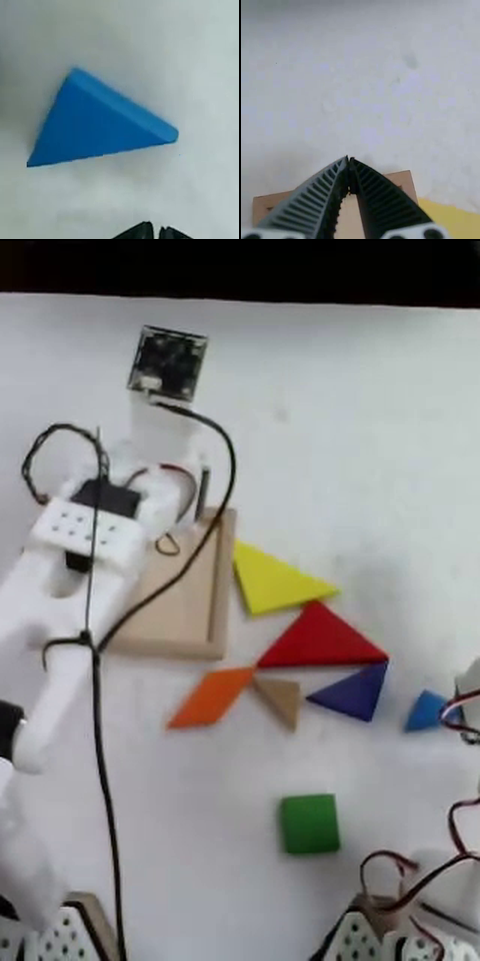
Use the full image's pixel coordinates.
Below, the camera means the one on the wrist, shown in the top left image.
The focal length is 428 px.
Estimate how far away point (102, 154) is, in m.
0.132
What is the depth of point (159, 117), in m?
0.128
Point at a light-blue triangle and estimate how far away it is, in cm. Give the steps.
Location: (93, 129)
Edges: (89, 73), (103, 154)
Size in pixels = sqrt((103 - 89)^2 + (154 - 73)^2) = 82 px
Real size ≈ 2.4 cm
Distance from the camera = focal length * real size / size in pixels = 428 * 2.4 / 82 = 12.5 cm
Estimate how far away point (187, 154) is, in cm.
13.2
